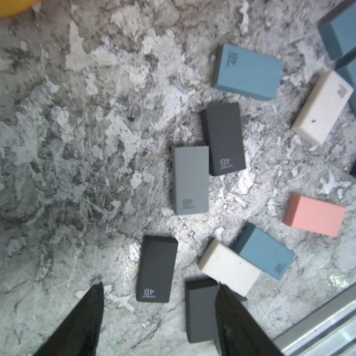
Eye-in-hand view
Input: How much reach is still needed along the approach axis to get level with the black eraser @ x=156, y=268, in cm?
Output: 3.8 centimetres from the fingertips.
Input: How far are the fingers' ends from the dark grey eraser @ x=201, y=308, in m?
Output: The gap is 0.023 metres.
